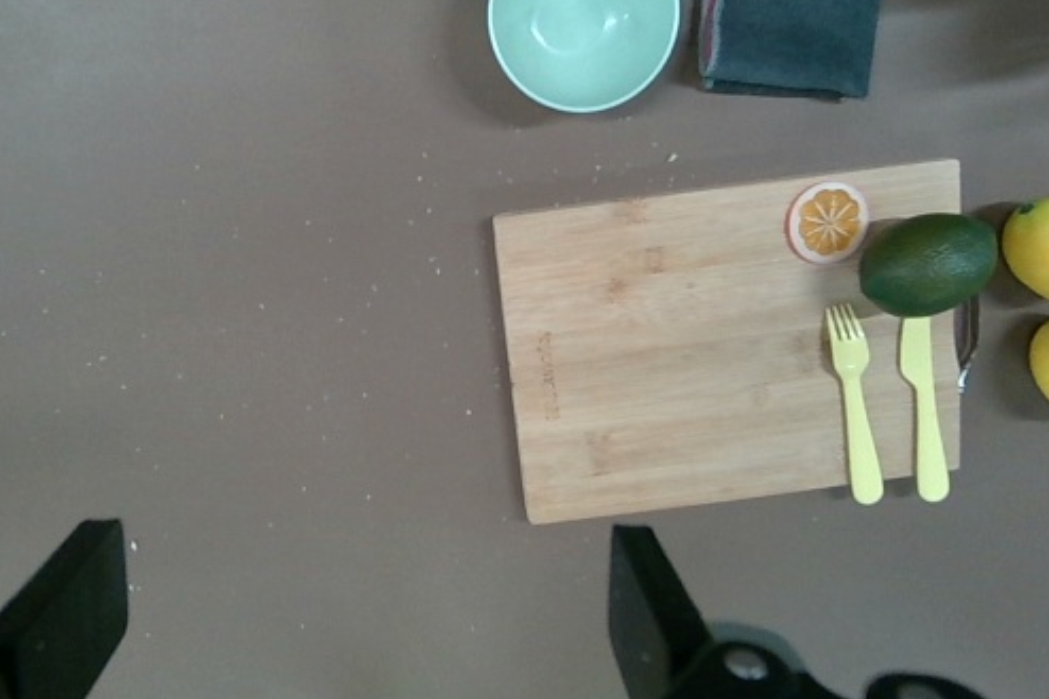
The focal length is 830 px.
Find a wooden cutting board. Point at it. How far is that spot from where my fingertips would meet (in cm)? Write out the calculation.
Where the fingertips would meet: pixel (375, 544), depth ≈ 16.4 cm
Wooden cutting board: pixel (672, 379), depth ≈ 59.9 cm
Ahead = object depth - fingertip depth = 59.9 - 16.4 = 43.5 cm
Right of the fingertips ≈ 18.7 cm
Down from the fingertips ≈ 3.8 cm
Total distance = √(ahead² + right² + down²) = √(43.5² + 18.7² + 3.8²) = 47.5 cm
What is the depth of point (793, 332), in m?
0.591
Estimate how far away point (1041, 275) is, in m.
0.553
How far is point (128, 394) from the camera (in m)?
0.619
